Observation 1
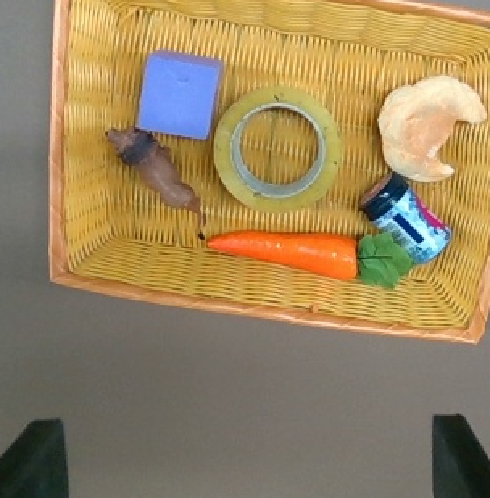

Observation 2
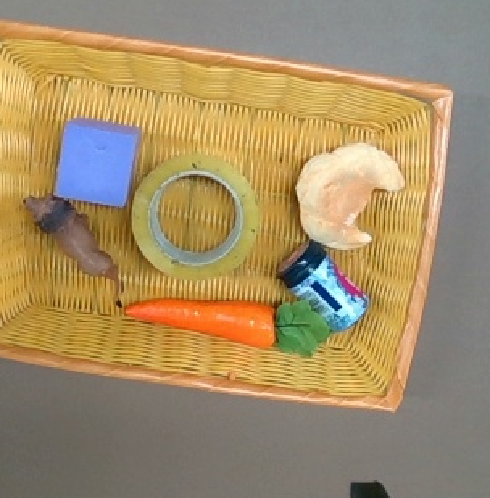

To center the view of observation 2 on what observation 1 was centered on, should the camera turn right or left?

left

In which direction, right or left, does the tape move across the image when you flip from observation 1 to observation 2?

left

